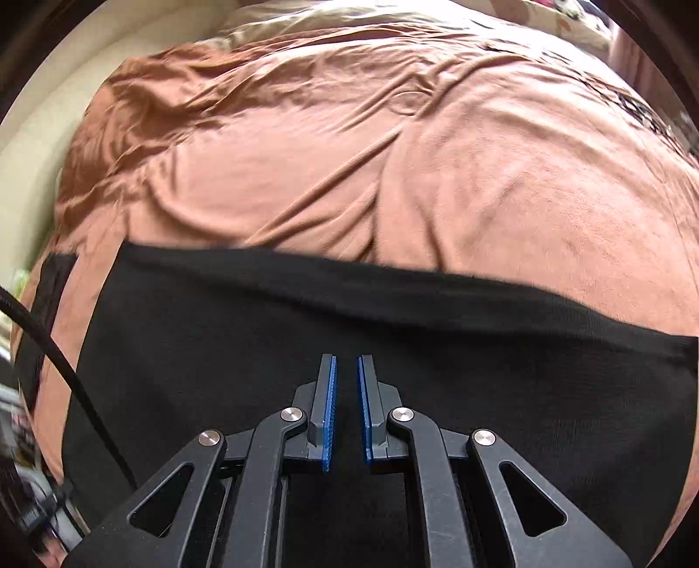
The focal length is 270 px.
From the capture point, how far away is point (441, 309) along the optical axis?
0.156m

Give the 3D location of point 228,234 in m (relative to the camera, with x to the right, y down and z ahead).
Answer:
(-0.103, -0.054, 0.214)

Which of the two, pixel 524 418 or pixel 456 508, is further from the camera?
pixel 524 418

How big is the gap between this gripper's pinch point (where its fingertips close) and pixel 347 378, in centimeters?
2.1

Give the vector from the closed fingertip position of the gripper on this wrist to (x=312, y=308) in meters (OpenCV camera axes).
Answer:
(-0.024, -0.030, 0.038)

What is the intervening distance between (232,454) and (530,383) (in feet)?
0.512

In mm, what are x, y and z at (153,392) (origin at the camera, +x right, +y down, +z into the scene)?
(-145, 70, 155)

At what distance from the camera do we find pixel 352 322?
6.37 inches

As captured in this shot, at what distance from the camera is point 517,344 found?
0.138 m

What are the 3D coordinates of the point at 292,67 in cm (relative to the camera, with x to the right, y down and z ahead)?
(-8.4, -34.6, 29.4)

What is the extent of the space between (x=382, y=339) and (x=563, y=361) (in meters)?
0.117

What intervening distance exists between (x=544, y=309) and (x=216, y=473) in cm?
18.0

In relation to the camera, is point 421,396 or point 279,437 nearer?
point 279,437

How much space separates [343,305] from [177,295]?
0.441 feet

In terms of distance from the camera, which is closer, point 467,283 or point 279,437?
point 279,437

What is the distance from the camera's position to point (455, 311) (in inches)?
6.04

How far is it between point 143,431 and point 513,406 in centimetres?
25.5

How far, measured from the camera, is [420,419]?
0.270 ft

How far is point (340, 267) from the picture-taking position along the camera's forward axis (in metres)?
0.182

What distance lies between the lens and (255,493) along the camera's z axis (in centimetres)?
5.1

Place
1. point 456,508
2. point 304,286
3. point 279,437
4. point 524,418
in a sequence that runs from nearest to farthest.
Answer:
point 456,508
point 279,437
point 524,418
point 304,286

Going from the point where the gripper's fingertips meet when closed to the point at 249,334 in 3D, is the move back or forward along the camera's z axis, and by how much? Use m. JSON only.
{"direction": "forward", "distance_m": 0.041}

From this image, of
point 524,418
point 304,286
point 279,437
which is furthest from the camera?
point 304,286

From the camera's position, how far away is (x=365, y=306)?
0.163 m

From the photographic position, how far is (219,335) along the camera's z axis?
171mm

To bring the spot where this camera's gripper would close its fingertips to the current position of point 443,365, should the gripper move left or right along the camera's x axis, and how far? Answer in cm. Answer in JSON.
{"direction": "right", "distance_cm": 5.4}

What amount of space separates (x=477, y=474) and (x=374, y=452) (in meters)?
0.032
